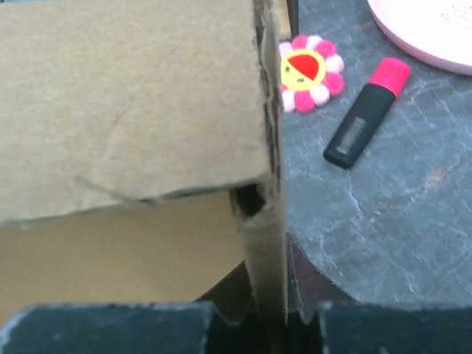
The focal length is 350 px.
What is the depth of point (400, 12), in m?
0.32
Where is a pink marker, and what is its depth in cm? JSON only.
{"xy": [378, 95], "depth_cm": 26.6}
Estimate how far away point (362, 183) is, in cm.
25.2
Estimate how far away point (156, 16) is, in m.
0.06
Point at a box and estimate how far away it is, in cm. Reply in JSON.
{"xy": [140, 160], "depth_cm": 4.8}
